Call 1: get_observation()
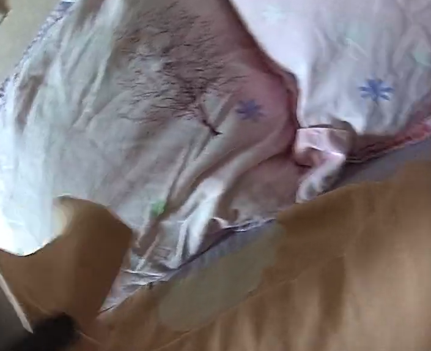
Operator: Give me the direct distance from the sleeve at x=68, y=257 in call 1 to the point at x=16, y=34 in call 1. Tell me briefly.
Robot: approx 48.0 centimetres
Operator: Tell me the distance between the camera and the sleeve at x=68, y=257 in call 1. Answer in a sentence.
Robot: I'd estimate 22.5 centimetres.
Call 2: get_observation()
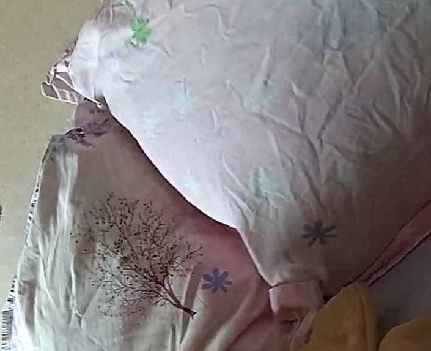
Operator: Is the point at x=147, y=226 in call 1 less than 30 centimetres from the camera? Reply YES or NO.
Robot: NO.
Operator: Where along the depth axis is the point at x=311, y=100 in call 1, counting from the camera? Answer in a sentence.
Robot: It's about 32.8 centimetres away.
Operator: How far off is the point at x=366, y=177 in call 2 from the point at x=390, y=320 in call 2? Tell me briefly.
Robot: Roughly 10.3 centimetres.
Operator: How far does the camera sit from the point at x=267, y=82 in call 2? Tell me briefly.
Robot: Roughly 23.1 centimetres.
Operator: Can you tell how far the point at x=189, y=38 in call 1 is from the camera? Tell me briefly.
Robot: Roughly 35.4 centimetres.
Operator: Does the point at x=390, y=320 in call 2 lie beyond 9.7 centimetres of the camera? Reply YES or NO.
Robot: YES.
